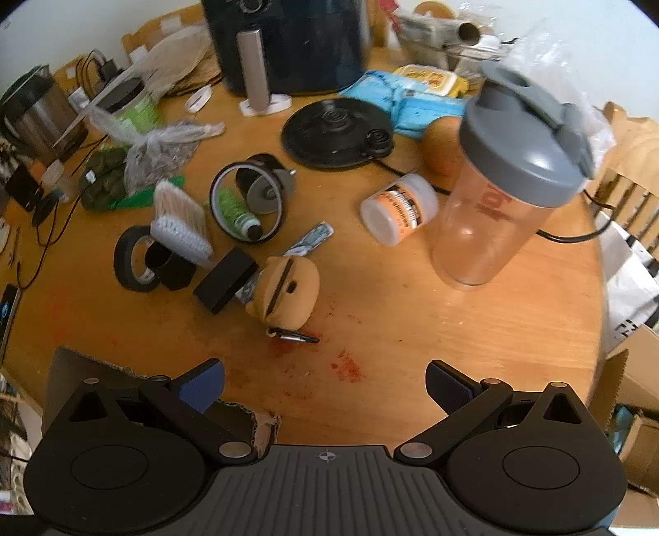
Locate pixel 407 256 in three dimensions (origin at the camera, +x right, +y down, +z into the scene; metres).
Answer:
(0.084, -0.034, 0.314)

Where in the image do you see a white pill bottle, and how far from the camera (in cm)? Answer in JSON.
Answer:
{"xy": [396, 208], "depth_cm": 27.7}

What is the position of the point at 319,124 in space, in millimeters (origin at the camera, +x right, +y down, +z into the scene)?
(-11, -226, 385)

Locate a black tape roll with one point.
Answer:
(134,257)

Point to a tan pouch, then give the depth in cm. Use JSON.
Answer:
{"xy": [286, 290], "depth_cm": 26.9}

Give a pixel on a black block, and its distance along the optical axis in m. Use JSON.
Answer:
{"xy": [225, 280], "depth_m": 0.306}

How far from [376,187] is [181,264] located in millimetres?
239

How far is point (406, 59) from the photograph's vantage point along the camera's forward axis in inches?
16.67

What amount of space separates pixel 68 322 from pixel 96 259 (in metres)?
0.100

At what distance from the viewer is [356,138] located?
36.9cm

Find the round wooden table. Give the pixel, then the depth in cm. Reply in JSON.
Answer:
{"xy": [411, 313], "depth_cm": 28.9}

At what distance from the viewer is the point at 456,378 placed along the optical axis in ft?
0.334

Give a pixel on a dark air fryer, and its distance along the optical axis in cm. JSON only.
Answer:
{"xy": [288, 45], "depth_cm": 36.4}

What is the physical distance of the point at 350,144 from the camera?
365 mm

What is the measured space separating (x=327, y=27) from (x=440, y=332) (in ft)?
1.474

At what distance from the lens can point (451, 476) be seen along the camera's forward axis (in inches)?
1.88

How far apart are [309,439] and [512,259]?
282 millimetres

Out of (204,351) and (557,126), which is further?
(204,351)

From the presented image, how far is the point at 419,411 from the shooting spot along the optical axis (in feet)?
0.826

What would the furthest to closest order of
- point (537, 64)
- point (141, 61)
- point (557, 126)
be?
point (141, 61) > point (537, 64) > point (557, 126)

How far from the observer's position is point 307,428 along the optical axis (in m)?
0.255

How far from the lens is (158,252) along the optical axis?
0.299m
